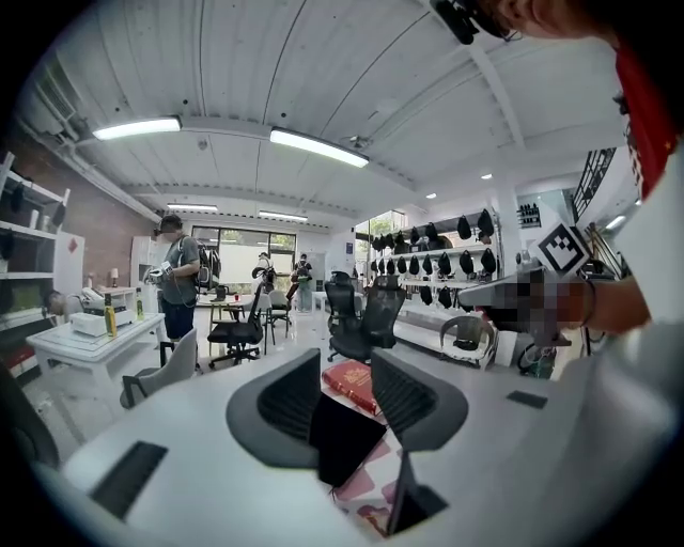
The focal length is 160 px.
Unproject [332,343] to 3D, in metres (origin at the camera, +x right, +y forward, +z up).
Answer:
(-0.118, 1.487, -0.710)

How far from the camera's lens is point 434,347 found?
185.1cm

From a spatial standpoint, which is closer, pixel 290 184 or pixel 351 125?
pixel 351 125

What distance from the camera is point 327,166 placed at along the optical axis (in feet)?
7.674

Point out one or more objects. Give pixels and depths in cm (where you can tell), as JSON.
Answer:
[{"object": "book", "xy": [355, 383], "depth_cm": 52.2}, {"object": "bag", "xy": [339, 437]}]

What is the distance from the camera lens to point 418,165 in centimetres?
215.8

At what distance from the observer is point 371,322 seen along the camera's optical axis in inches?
68.15

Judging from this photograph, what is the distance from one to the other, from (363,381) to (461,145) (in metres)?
2.803

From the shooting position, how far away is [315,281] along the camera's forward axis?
16.603ft

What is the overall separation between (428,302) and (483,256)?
0.879 metres

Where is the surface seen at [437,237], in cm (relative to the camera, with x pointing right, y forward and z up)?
(122.0, 192.6, 44.1)

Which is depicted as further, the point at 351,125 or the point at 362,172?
the point at 362,172

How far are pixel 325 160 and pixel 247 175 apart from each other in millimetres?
1479

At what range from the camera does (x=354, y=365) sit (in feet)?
2.111

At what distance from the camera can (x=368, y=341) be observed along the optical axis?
60.02 inches

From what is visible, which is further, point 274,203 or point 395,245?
point 274,203

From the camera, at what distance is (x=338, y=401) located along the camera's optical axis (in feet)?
1.539

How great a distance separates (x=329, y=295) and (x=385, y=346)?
939mm
